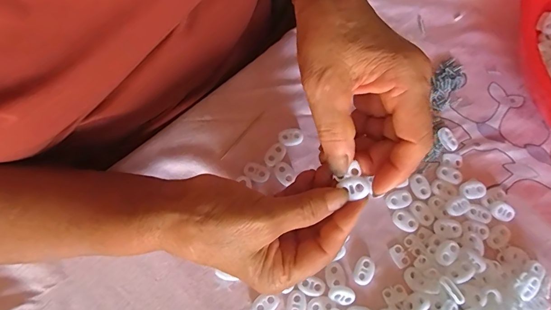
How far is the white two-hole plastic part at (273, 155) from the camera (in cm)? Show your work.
Edges: (282, 144), (267, 165)
Physical size ~ 2.3 cm
Size in pixels = sqrt((282 - 267)**2 + (165 - 144)**2) = 26 px
Focal length ~ 360 px
Distance from the camera = focal length * physical size / size in pixels = 360 * 2.3 / 26 = 31.8 cm
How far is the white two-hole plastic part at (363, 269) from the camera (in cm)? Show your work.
Edges: (369, 257), (358, 284)
Physical size ~ 2.4 cm
Size in pixels = sqrt((369 - 358)**2 + (284 - 257)**2) = 29 px
Distance from the camera = focal length * physical size / size in pixels = 360 * 2.4 / 29 = 29.8 cm
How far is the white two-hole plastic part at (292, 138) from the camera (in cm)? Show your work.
Edges: (278, 137), (303, 137)
Physical size ~ 2.3 cm
Size in pixels = 303 - 278 = 25 px
Distance from the camera = focal length * physical size / size in pixels = 360 * 2.3 / 25 = 33.1 cm
